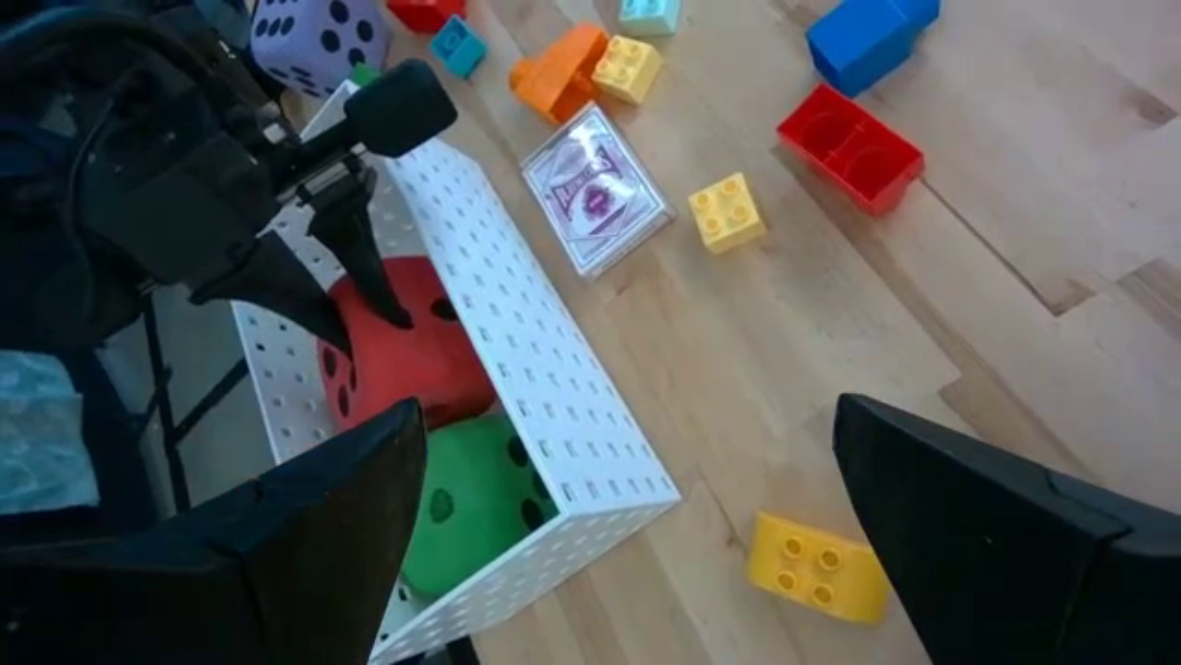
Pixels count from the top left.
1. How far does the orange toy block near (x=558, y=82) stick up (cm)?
Its top is 3.1 cm up.
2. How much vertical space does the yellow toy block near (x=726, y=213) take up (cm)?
It stands 2.3 cm high.
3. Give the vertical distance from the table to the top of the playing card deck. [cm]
Its top is 1.9 cm up.
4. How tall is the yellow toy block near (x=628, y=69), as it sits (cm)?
Its top is 2.2 cm up.
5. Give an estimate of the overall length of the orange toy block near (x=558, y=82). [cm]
Approximately 6.4 cm.
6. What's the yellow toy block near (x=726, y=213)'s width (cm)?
About 3.1 cm, judging by the image.
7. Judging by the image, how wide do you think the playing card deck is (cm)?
Probably around 6.7 cm.
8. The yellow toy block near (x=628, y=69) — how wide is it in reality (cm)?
3.6 cm or so.
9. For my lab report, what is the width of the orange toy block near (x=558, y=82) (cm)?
About 4.3 cm.
